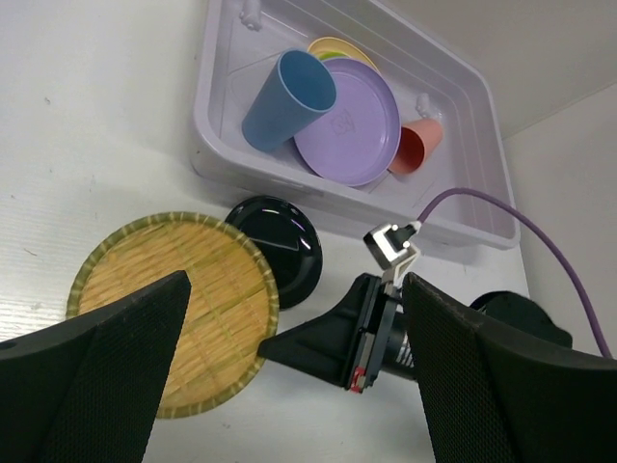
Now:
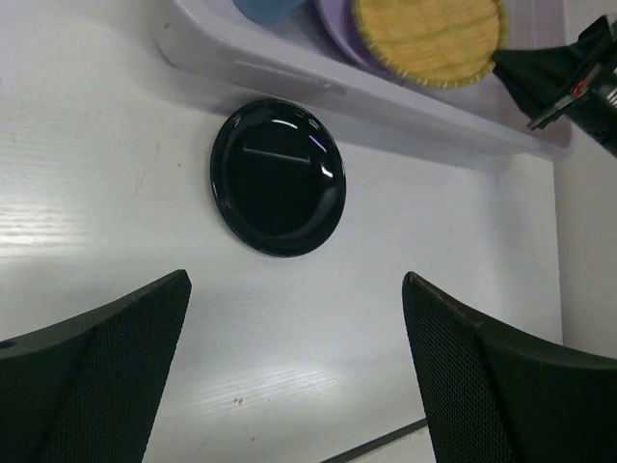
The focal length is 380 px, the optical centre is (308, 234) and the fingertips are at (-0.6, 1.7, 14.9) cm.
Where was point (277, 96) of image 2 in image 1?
[269, 195]
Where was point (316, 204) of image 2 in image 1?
[299, 267]
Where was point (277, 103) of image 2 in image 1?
[267, 199]
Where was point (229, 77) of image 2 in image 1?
[238, 184]
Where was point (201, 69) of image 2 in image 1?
[218, 179]
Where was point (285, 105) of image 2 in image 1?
[274, 200]
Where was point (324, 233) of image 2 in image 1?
[304, 290]
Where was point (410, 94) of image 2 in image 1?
[366, 195]
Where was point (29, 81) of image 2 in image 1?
[109, 182]
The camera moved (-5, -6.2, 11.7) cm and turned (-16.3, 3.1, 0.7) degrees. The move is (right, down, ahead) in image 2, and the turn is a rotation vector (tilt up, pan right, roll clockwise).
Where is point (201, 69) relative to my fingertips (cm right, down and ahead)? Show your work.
Same point in image 1: (218, 179)
Lens distortion: small, but the parallax is too slight for a reliable depth
Estimated depth ~ 31.6 cm
Right of the camera = (x - centre x) * depth / focal length = (201 - 308) * 31.6 / 380 = -8.9 cm
Down from the camera = (y - centre y) * depth / focal length = (69 - 234) * 31.6 / 380 = -13.7 cm
Offset = (right, down, depth) - fingertips = (-8.9, -13.7, 31.6) - (-0.6, 1.7, 14.9) = (-8.3, -15.4, 16.7) cm
Between the fingers? no
